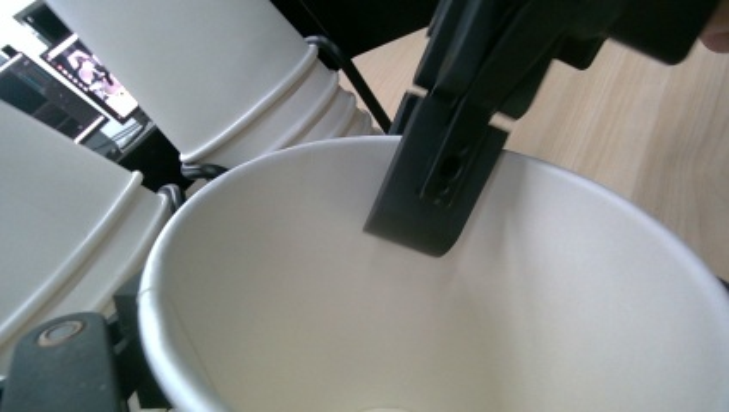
Find the distance between pixel (329, 109) and the camera. approximately 17.7 centimetres
Quick one: depth of the cup at (516, 301)? approximately 9.6 centimetres
Tell me the distance from the camera to pixel (145, 157). approximately 88.4 centimetres
